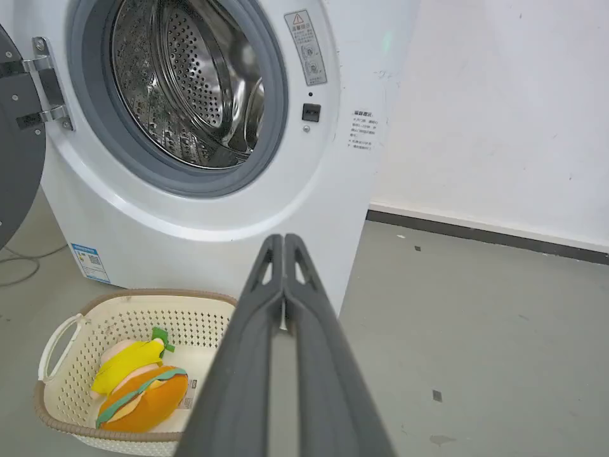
Prompt: Is the spot at pixel <113, 270> more remote from the camera than the spot at pixel <455, 325>?
Response: No

Prompt: Are the camera and the spot at pixel <445, 424> separated by more than 1000 millimetres?
Response: No

Prompt: Which is the more faraway one, the spot at pixel <61, 163> or the spot at pixel <562, 57>?
Response: The spot at pixel <562, 57>

Prompt: Please report the distance between the lens and the spot at pixel <36, 322>. Answer in millimeters. Roughly is fine. Say it as you would aloud.
Response: Six hundred twenty-nine millimetres

Prompt: Work out how far the spot at pixel <280, 169> is from the camera's viewpoint. Answer in millimeters. Roughly is fine. Say it as you would aloud.
Response: Four hundred fifty-eight millimetres

Prompt: What is the Euclidean distance between the spot at pixel <445, 424> and the spot at pixel <455, 325> (millimeters)? Roughly is fine. Say it as you would aloud.
Response: Two hundred forty-six millimetres

